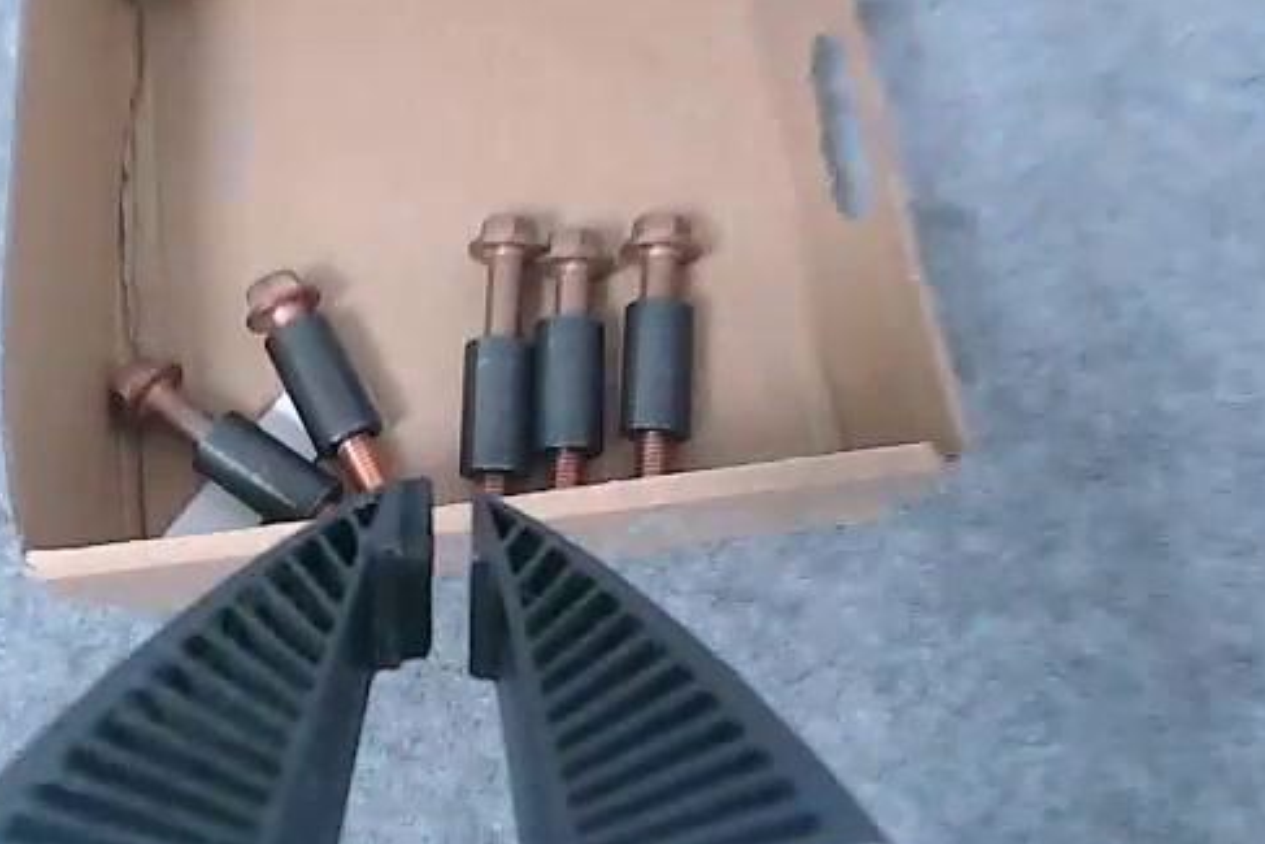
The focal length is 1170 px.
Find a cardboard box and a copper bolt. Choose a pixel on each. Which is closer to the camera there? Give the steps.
Cardboard box: pixel (338, 22), depth: about 34.6 cm
Copper bolt: pixel (149, 398), depth: about 29.9 cm
Compare the depths: 29.9 < 34.6
Closer to the camera: copper bolt
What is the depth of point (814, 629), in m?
0.289
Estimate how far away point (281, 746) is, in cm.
9.2
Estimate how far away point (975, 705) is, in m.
0.282
